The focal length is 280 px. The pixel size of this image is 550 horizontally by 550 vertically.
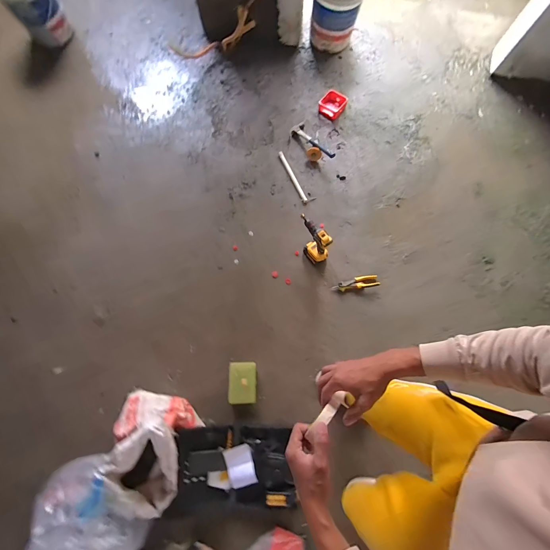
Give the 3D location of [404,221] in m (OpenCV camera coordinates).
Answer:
(0.674, -0.281, 1.453)

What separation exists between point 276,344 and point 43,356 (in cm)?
100.4

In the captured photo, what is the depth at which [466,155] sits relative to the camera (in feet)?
4.996

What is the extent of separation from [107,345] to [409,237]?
1.554m

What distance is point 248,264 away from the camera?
1.396m

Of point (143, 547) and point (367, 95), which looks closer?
point (143, 547)

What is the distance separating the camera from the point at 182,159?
150.9 cm

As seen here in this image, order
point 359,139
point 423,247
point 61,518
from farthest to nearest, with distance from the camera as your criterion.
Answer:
point 359,139 > point 423,247 > point 61,518

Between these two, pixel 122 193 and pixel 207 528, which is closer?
pixel 207 528

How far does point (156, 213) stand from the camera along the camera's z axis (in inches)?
59.05

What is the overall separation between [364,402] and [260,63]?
1.888m

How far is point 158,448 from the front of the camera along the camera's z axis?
96.6 centimetres

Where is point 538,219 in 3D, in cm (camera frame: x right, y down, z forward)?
(130.0, -27.5, 137.4)

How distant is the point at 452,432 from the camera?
0.518 meters

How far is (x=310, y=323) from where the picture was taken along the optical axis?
133.9cm

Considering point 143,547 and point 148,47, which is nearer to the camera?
point 143,547

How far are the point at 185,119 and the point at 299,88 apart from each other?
682mm

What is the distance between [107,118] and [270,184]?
3.167 ft

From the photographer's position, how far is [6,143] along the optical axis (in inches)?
60.68

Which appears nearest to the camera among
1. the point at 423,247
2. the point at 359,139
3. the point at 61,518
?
the point at 61,518

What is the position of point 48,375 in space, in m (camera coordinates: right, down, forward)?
(-0.955, 0.425, 1.175)

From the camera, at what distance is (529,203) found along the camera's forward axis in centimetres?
145.7

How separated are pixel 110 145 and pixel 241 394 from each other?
1.447 m
